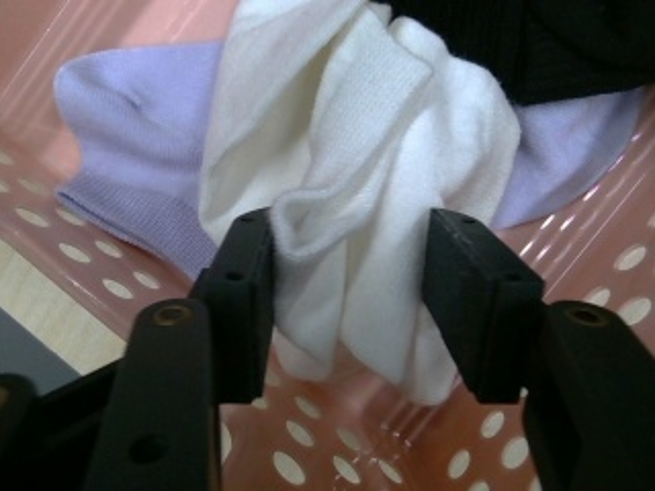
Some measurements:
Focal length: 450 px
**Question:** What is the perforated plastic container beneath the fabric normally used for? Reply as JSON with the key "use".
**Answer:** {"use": "holding or carrying items such as laundry"}

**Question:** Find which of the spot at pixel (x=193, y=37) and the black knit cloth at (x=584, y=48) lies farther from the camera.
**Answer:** I think the spot at pixel (x=193, y=37).

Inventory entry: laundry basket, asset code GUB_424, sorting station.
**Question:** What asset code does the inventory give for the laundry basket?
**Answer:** The asset code for the laundry basket is GUB_424.

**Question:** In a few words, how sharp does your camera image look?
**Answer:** Slightly soft and grainy

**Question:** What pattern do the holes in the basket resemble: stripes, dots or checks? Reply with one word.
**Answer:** Dots

